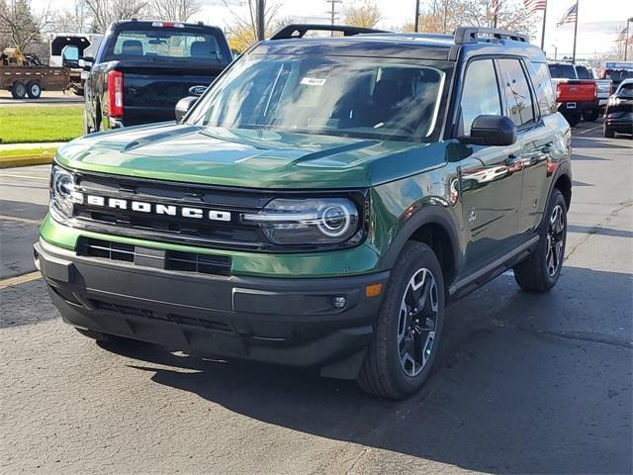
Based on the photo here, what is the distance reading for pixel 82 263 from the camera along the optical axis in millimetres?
3922

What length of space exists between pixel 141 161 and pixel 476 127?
1968 millimetres

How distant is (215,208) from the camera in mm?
3684

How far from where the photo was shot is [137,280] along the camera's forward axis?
3.76 meters

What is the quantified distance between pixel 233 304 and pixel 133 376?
47.3 inches

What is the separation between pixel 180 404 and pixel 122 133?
1.59 meters

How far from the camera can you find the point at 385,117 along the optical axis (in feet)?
15.8

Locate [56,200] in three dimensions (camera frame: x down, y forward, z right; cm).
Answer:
(-20, 423, -137)

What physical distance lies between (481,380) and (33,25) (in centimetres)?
5920

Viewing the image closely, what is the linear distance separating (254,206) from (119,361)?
1.63 metres

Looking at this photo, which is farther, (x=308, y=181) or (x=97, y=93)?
(x=97, y=93)

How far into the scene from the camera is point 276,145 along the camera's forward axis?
14.0 ft

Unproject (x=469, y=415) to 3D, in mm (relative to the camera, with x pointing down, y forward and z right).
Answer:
(926, 4176, 797)

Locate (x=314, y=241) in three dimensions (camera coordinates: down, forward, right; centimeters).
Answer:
(2, 366, -1)

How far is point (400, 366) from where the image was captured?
4.13 meters

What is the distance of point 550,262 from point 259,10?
9.71 m

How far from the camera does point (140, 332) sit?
13.3ft

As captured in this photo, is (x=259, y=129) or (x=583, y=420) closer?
(x=583, y=420)

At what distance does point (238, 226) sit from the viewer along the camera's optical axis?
3.69 meters

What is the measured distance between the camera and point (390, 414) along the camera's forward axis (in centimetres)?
414

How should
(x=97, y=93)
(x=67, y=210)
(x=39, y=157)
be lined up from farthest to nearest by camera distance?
(x=39, y=157) → (x=97, y=93) → (x=67, y=210)

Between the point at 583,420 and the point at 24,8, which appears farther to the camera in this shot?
the point at 24,8

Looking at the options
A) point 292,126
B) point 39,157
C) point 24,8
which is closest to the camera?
point 292,126
